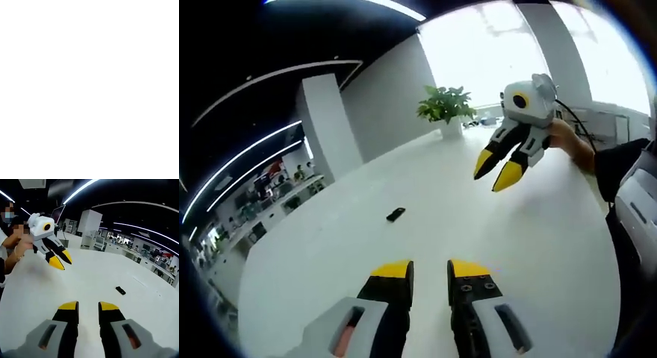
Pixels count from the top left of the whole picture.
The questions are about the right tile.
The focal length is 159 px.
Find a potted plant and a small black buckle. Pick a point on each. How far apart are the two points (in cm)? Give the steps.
Potted plant: pixel (445, 104), depth ≈ 86.3 cm
Small black buckle: pixel (396, 214), depth ≈ 31.1 cm
Difference across the image ≈ 58.8 cm
Depth difference = 86.3 - 31.1 = 55.2 cm
Total distance = √(difference across the image² + depth difference²) = √(58.8² + 55.2²) = 80.7 cm
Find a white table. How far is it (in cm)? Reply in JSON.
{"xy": [425, 171], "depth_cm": 49.8}
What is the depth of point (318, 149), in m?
2.349
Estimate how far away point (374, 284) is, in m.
0.071
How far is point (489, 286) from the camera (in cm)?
6.7
